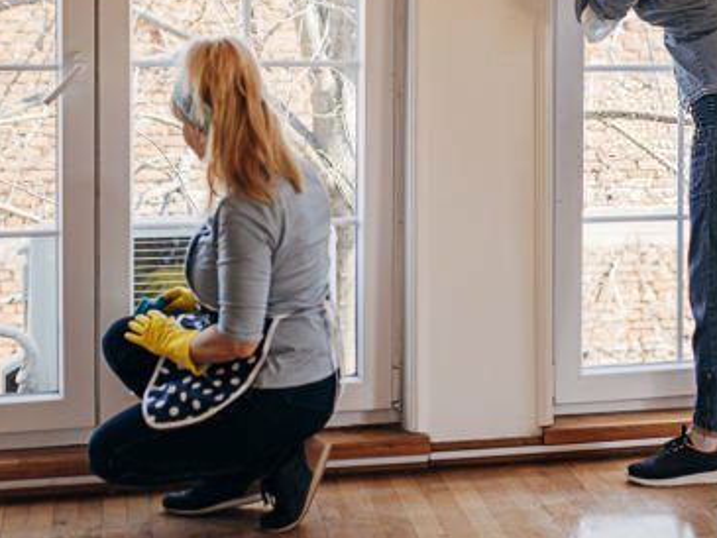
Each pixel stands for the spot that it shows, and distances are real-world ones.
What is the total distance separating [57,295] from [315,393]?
0.80 metres

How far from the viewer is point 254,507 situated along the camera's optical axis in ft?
12.9

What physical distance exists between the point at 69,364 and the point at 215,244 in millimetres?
732

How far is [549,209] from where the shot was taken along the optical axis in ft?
13.9

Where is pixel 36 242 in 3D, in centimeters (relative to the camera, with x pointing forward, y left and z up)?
(410, 77, 7)

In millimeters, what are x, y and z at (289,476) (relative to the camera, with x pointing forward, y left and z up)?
(3760, 148, -458)

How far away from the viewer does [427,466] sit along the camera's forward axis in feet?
13.8

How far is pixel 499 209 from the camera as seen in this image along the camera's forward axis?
419 cm

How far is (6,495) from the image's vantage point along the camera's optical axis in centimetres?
406

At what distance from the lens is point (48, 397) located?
4.14 metres

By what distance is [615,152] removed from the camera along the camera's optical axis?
435 cm

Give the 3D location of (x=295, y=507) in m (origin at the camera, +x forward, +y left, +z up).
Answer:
(3.77, 0.13, -0.53)

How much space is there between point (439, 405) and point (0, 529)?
43.0 inches

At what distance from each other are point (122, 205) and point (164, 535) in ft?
2.69

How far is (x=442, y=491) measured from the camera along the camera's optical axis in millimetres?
4051

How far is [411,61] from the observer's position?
410 centimetres

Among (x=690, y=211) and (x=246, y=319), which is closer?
(x=246, y=319)

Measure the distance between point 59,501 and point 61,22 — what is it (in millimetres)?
1138

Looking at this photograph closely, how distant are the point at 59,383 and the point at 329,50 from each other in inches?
41.3
